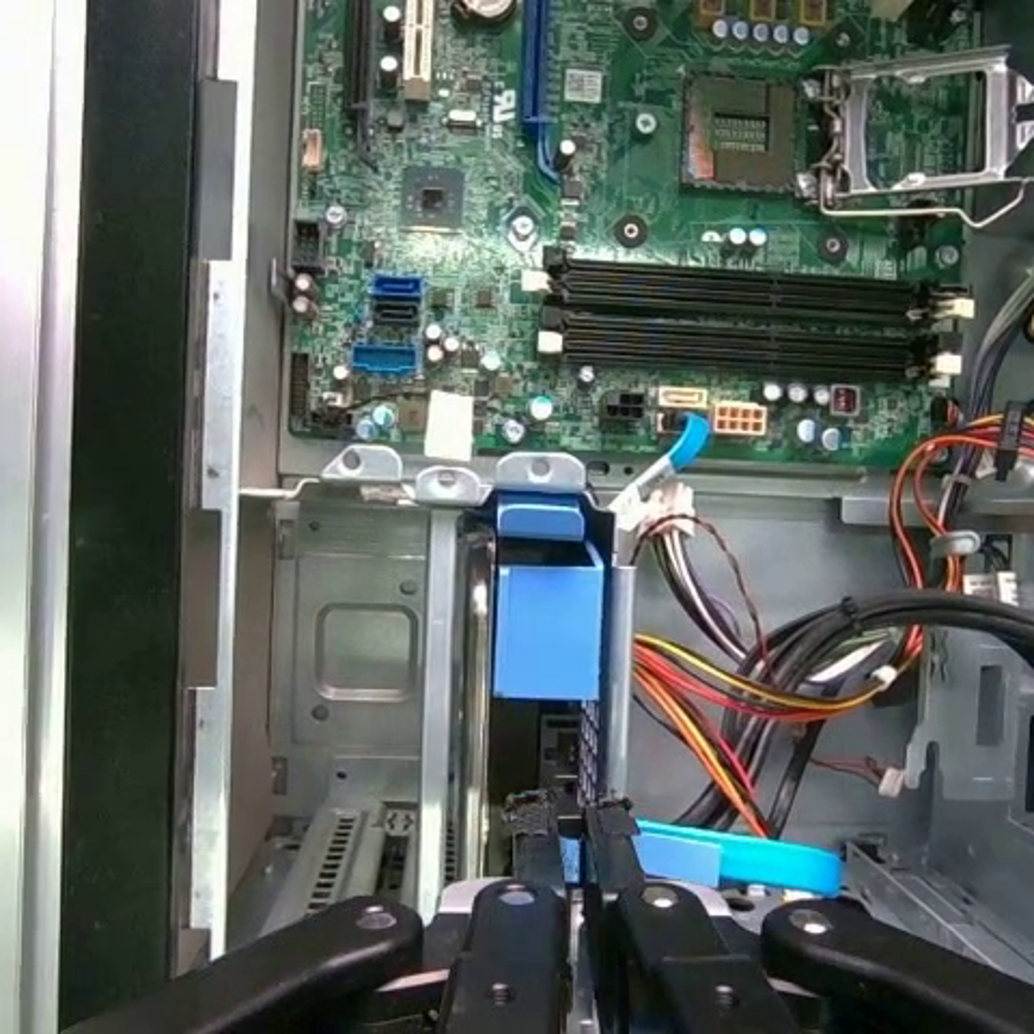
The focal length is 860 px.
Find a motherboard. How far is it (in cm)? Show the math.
Pixel: (559, 225)
Endpoints: (295, 216), (960, 235)
Apparent span = √((960 - 295)² + (235 - 216)²) = 665 px
Actual span ≈ 24.6 cm
Distance = focal length × actual span / apparent span = 860 × 24.6 / 665 = 31.8 cm
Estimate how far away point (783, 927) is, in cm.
10.4
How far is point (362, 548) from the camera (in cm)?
32.1
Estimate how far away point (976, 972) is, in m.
0.095
